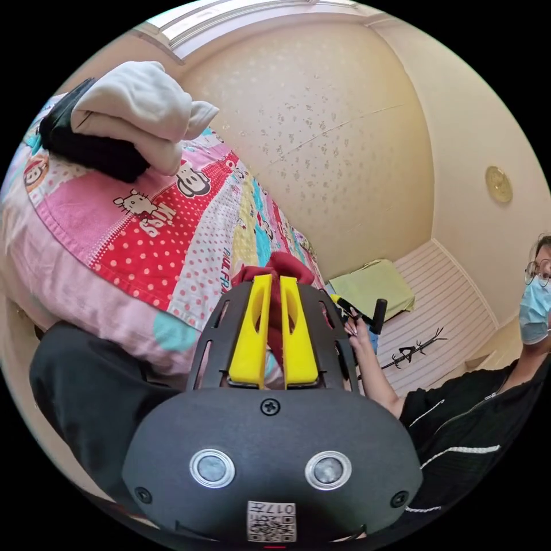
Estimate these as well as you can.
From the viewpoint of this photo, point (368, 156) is 54.0 inches away.
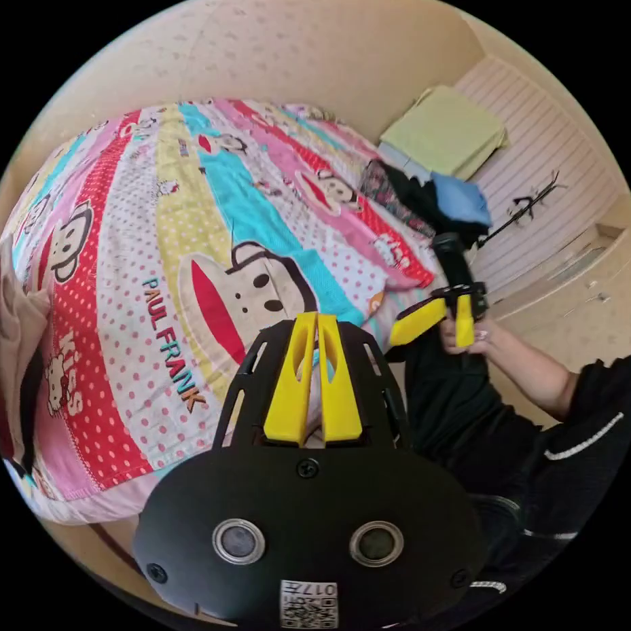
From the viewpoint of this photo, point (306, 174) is 19.7 inches away.
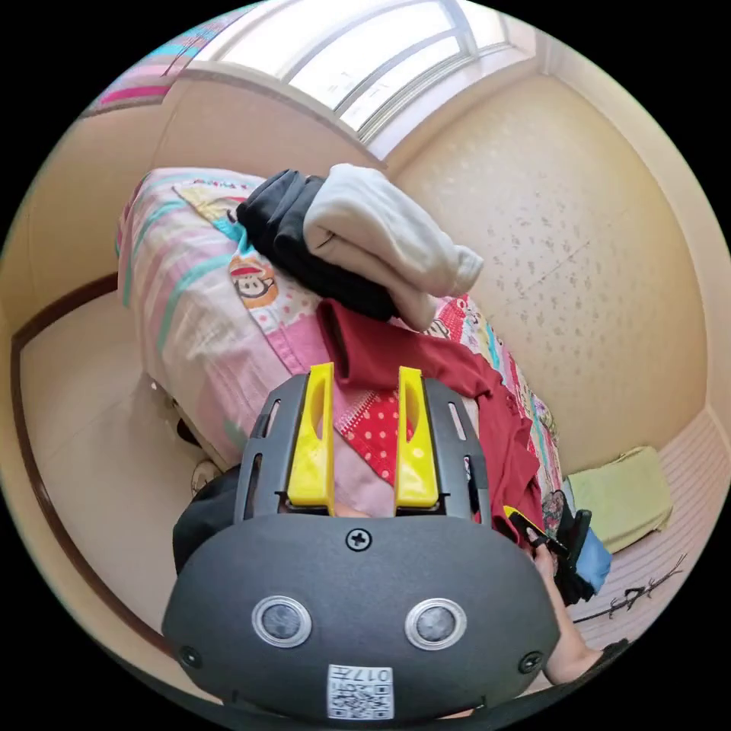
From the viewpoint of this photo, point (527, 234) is 43.6 inches away.
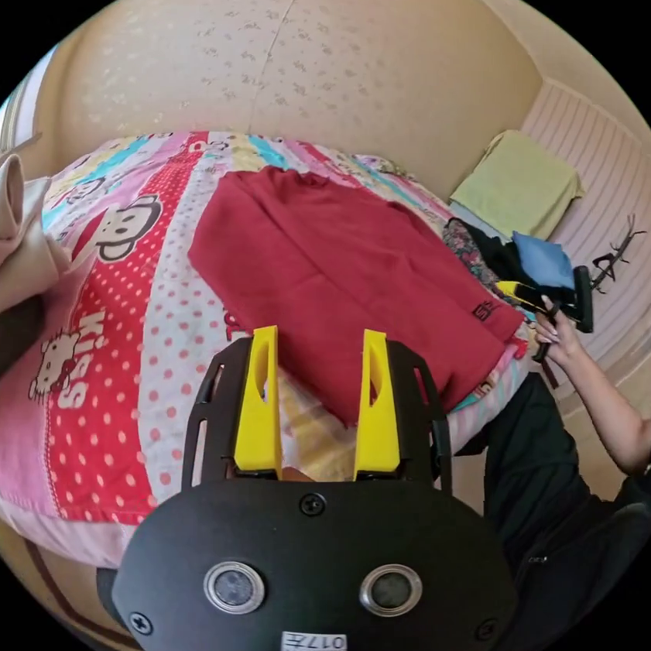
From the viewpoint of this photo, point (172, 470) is 4.3 inches away.
